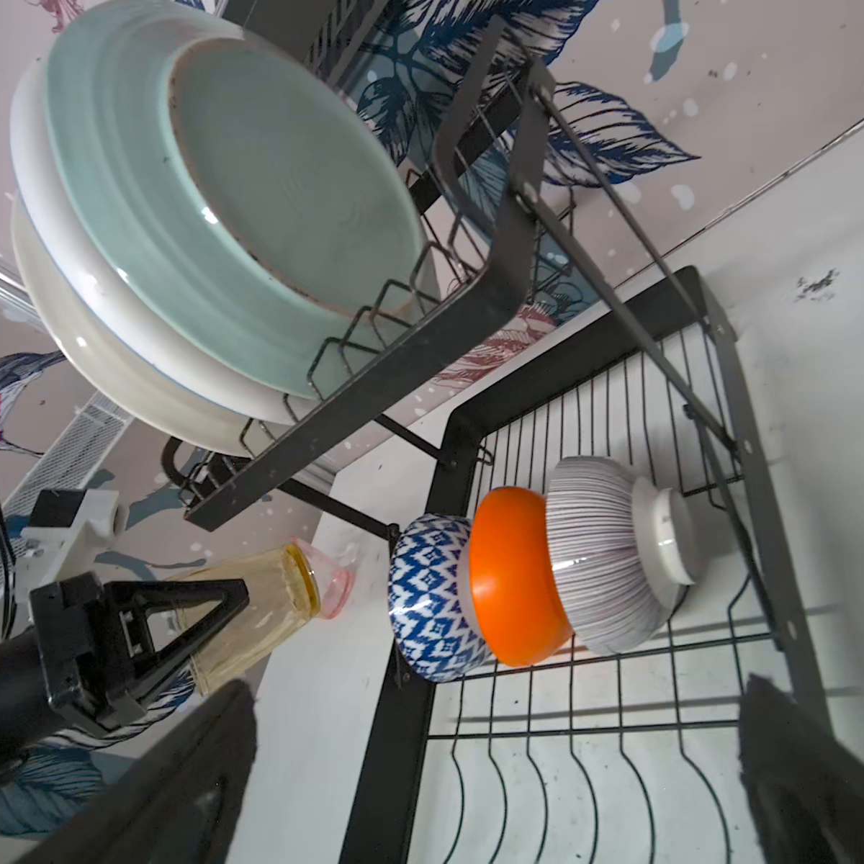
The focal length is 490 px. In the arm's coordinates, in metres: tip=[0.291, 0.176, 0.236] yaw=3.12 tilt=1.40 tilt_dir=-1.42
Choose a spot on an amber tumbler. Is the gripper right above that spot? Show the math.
Amber tumbler: pixel (272, 598)
Where the gripper would land: right of the picture
Error right in the picture ≈ -0.276 m
Error up in the picture ≈ 0.159 m
Picture right, in the arm's axes = (cos(yaw), sin(yaw)) = (cos(3.12), sin(3.12)) = (-1.000, 0.022)
Picture up, in the arm's axes = (-sin(yaw), cos(yaw)) = (-0.022, -1.000)
Move = error right · picture right + error up · picture up = -0.276 · (-1.000, 0.022) + 0.159 · (-0.022, -1.000) = (0.273, -0.165) m
Target = tip + move = (0.291, 0.176) + (0.273, -0.165) = (0.564, 0.011) m
Distance to move = √(0.273² + (-0.165)²) = 0.319 m
Lined up (within 0.02 m)? 0.319 ≥ 0.02, so no
